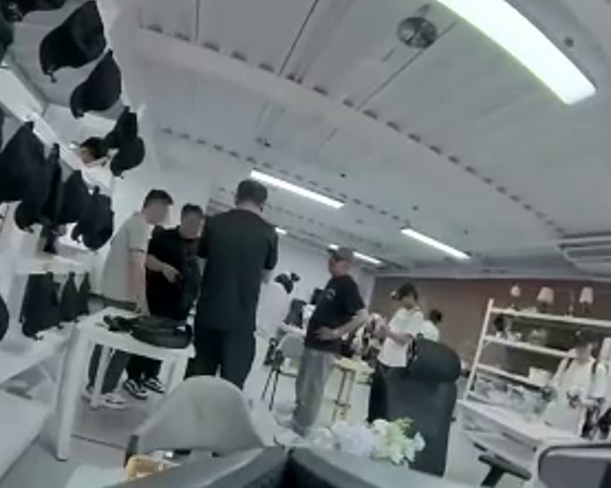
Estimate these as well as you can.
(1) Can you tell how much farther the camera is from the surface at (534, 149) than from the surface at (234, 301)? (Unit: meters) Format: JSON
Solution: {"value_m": 0.83}
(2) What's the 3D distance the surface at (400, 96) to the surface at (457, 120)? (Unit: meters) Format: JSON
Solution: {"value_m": 0.52}
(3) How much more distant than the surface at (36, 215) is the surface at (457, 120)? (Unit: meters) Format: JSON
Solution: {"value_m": 1.75}
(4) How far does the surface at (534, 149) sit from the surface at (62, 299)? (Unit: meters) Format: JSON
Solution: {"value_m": 3.49}
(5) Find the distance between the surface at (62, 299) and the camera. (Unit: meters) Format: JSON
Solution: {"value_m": 1.30}
